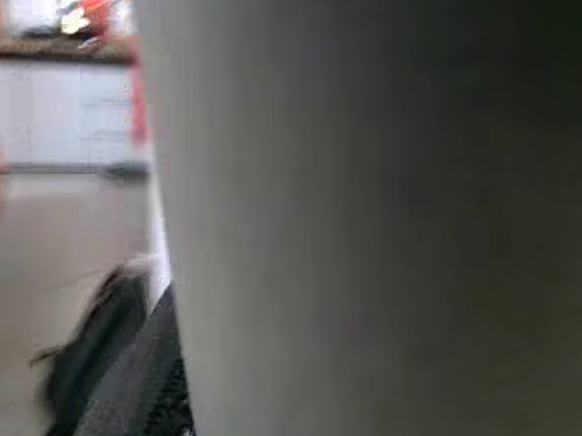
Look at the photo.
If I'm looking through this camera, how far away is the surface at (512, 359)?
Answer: 5.1 cm
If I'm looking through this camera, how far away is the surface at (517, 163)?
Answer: 4.3 cm
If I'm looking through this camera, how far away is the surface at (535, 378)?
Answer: 5.2 cm
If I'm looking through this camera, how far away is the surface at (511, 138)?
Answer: 4.2 cm
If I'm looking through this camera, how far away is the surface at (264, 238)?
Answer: 5.1 cm
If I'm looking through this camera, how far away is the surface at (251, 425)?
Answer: 6.2 cm
